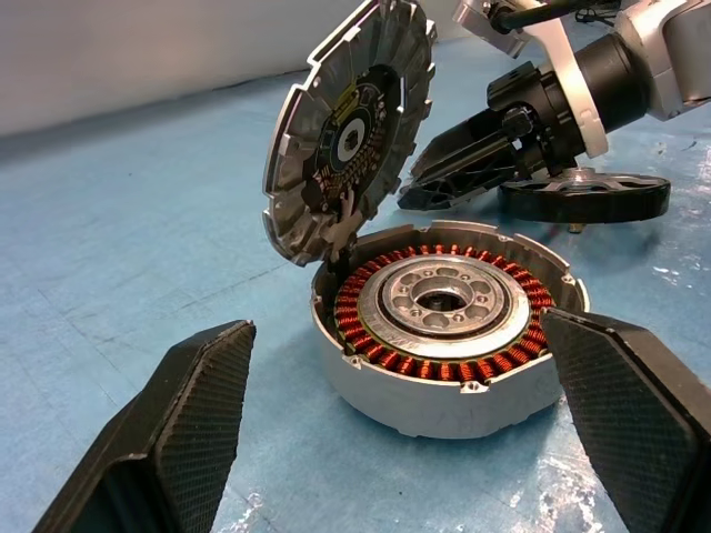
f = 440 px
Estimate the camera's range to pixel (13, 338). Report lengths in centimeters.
18.9 centimeters
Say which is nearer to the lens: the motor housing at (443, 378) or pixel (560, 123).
The motor housing at (443, 378)
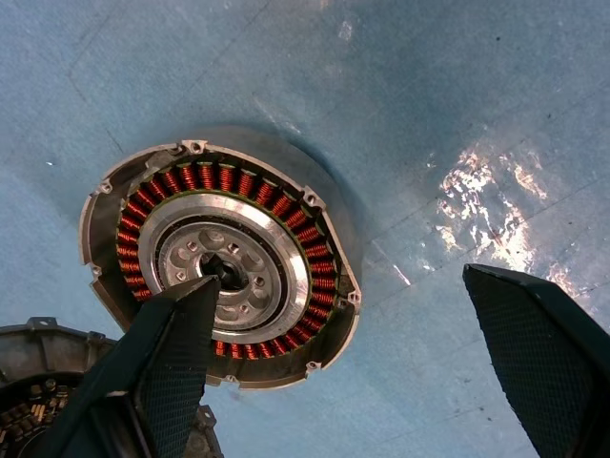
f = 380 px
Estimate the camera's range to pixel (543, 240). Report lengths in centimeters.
12.8 centimeters
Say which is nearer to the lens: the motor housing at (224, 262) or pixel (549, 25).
Pixel (549, 25)
